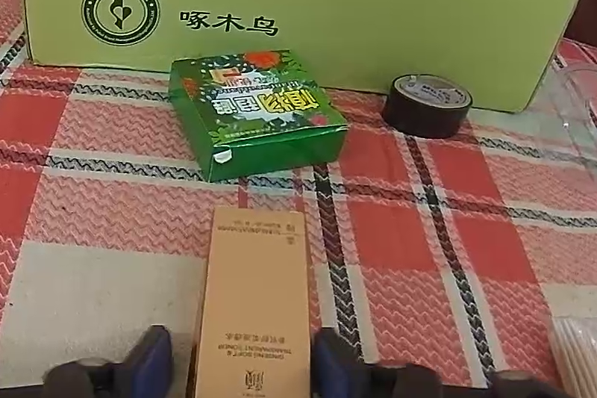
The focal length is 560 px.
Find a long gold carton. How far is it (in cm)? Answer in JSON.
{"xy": [255, 320], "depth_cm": 14.3}
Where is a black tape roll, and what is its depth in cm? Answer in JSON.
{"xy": [427, 104], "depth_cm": 25.2}
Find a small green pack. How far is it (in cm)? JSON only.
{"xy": [259, 115], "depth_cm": 22.1}
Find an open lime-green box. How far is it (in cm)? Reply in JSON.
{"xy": [289, 7], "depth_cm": 24.3}
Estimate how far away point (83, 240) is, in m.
0.190
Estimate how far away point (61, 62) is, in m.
0.256
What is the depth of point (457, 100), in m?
0.262
